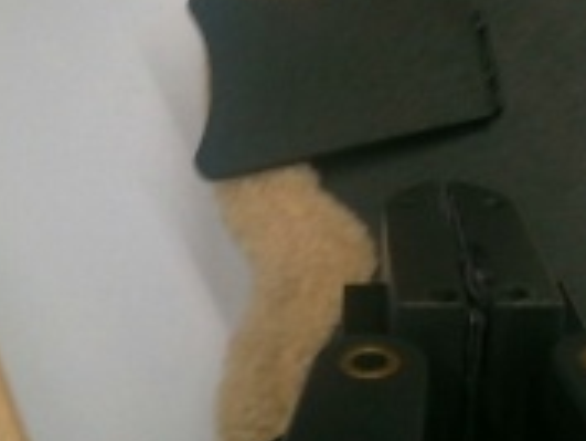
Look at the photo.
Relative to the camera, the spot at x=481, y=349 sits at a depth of 8 cm.
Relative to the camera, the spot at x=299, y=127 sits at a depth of 18 cm.
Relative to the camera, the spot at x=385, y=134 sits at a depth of 17 cm.
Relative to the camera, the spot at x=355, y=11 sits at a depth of 18 cm.
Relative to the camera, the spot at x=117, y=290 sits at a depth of 19 cm.
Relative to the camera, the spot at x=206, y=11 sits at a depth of 19 cm.
